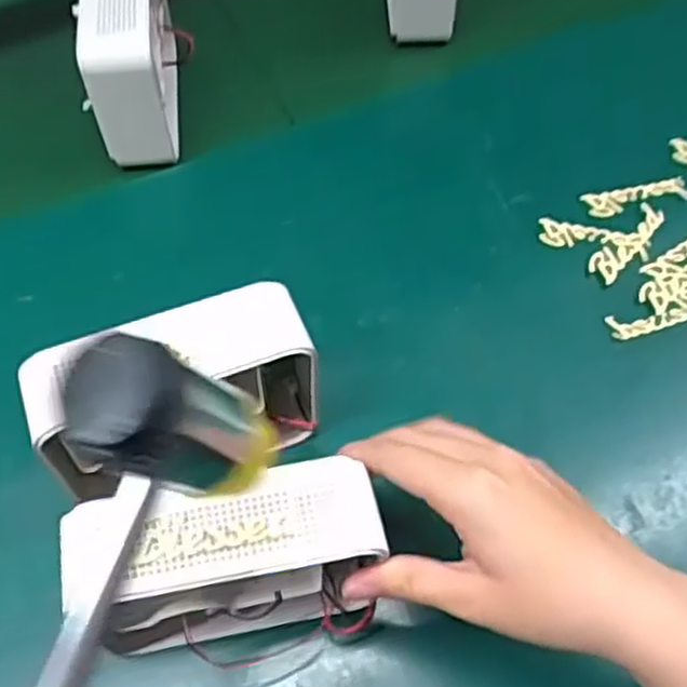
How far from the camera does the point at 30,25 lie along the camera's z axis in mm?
592

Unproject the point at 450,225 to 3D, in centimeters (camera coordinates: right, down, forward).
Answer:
(6.5, -7.2, 49.9)

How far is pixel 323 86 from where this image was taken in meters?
0.583

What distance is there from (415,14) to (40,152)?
0.278 meters

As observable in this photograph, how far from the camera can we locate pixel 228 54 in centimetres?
60.2

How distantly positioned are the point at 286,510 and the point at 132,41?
0.301 m

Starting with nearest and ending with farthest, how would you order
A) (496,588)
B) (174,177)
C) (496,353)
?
(496,588), (496,353), (174,177)

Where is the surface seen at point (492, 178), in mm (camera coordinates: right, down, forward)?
(94, -105, 524)

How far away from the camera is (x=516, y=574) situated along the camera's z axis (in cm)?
30.3

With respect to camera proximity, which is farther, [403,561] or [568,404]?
[568,404]

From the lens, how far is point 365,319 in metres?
0.464

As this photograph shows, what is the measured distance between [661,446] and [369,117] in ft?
0.950

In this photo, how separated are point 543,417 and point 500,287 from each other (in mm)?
83

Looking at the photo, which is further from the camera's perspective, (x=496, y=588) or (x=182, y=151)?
(x=182, y=151)

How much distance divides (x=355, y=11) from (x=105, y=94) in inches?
9.11

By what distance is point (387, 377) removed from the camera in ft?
1.476

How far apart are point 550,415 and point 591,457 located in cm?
3.0

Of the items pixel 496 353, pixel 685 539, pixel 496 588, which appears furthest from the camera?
pixel 496 353

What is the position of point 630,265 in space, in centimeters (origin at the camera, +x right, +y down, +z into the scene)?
(17.0, -4.6, 48.9)

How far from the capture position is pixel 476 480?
0.313 m

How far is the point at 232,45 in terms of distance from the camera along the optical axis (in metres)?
0.608

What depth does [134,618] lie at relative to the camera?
13.26 inches

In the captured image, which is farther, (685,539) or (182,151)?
(182,151)
